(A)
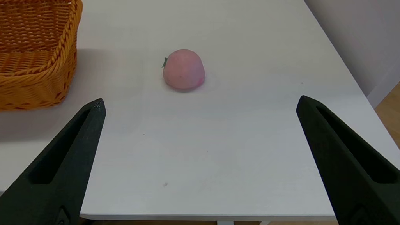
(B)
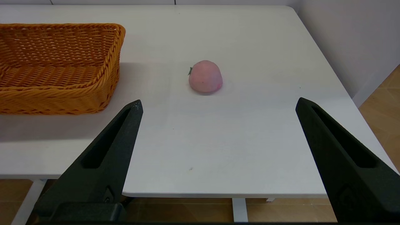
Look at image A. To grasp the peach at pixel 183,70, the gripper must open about 0.068 m.
